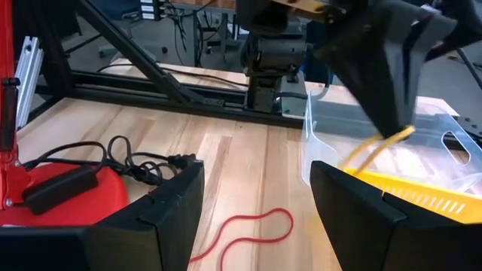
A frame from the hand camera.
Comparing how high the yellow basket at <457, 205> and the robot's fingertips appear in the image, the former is lower.
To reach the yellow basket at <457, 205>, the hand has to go right.
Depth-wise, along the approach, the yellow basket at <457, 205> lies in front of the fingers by 12 centimeters.
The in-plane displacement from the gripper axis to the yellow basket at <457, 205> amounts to 22 centimeters right and 11 centimeters down.
